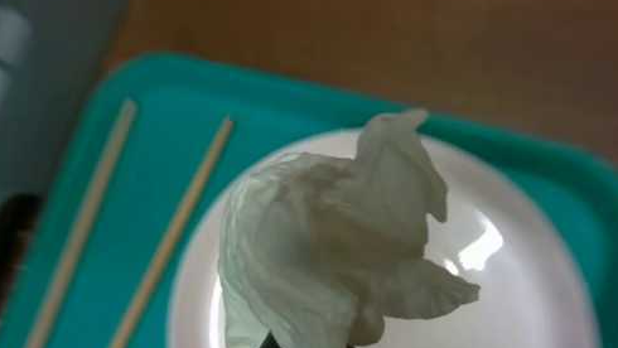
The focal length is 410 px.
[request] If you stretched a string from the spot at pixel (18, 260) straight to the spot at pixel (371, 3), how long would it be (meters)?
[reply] 0.277 m
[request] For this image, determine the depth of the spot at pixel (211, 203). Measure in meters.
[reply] 0.237 m
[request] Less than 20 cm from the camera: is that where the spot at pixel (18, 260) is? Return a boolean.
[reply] false
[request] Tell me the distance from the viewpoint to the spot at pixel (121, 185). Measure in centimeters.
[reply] 25.3 cm
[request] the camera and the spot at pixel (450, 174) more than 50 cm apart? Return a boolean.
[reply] false
